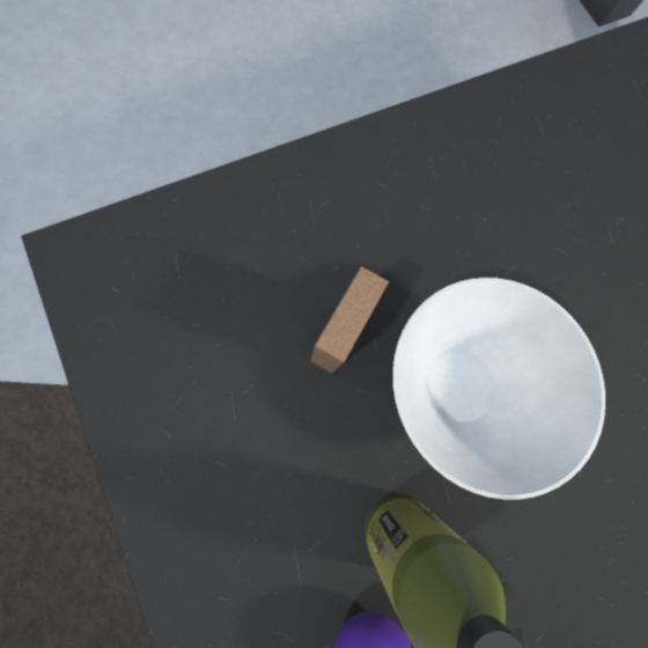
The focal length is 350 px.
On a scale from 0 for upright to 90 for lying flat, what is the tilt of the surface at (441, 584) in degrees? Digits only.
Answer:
31
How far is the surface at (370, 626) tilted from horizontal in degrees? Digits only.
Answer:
76
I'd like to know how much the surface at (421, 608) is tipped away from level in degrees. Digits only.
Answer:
59
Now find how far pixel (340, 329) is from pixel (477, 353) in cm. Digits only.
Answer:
18.4
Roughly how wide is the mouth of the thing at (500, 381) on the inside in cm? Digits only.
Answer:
17.3
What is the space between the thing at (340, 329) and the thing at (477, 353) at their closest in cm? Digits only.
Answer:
3.2
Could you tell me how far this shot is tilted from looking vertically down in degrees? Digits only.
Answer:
13
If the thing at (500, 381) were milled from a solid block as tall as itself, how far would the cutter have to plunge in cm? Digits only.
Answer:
7.3
